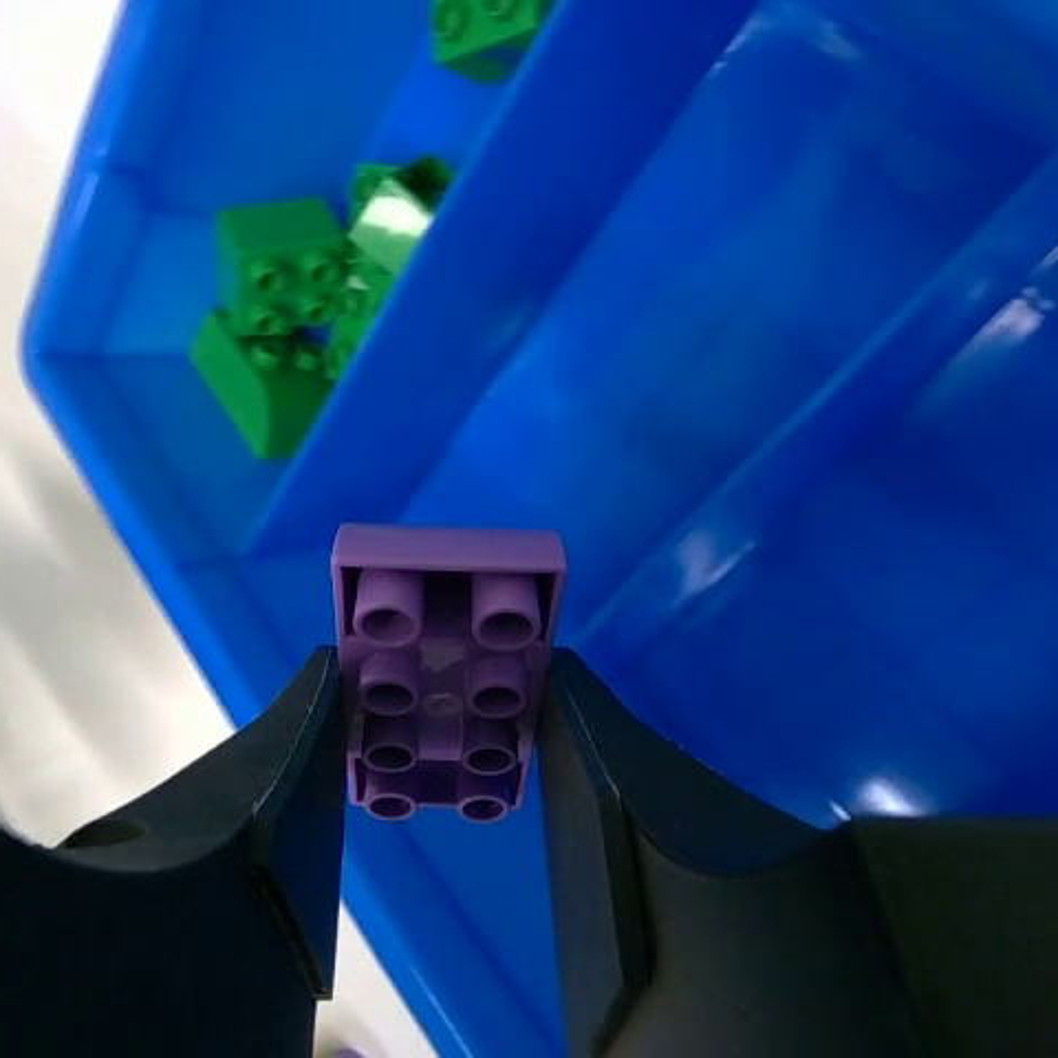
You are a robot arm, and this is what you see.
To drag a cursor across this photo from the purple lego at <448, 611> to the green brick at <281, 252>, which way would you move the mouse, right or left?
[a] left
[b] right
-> a
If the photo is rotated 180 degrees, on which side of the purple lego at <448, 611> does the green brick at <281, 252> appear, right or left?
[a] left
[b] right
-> b
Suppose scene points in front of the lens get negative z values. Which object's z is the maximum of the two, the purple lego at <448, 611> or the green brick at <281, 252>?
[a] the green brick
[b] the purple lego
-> b
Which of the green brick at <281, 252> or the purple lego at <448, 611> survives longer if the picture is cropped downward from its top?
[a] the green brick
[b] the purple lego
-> b
